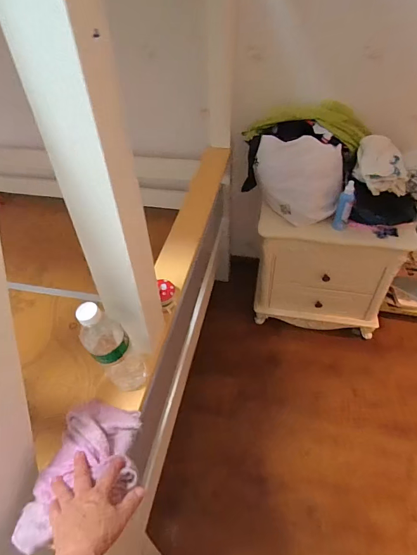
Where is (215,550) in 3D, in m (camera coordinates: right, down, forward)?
(0.019, 0.810, 1.101)

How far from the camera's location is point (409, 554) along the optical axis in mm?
1088

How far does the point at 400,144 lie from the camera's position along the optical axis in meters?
1.34

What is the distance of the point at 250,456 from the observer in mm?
1257

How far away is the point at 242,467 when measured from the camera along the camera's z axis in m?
1.24

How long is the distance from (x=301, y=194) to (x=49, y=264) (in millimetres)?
1017

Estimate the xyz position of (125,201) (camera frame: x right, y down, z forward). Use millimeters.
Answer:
(-368, -341, 1541)

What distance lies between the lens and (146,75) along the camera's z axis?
1.23m

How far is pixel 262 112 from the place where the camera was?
1.40 m

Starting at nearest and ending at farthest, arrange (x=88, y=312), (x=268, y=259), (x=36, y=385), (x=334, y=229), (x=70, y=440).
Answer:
(x=88, y=312) → (x=70, y=440) → (x=36, y=385) → (x=334, y=229) → (x=268, y=259)

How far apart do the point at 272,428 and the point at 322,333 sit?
1.560 ft

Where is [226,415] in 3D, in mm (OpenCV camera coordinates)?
(69, 526, 1387)

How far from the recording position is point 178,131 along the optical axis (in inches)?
53.15

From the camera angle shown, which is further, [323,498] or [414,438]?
[414,438]

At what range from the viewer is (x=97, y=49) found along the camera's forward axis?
45.26 inches

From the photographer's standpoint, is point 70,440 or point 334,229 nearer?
point 70,440

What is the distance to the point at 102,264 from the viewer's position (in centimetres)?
54.3

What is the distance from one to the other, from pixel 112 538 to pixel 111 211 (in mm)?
406

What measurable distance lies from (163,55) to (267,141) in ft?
1.57

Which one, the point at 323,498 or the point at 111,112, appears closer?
the point at 323,498

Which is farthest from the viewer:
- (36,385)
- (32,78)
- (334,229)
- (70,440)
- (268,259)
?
(268,259)

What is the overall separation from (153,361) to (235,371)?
2.895 ft

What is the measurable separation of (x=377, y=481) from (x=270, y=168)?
1.12 metres
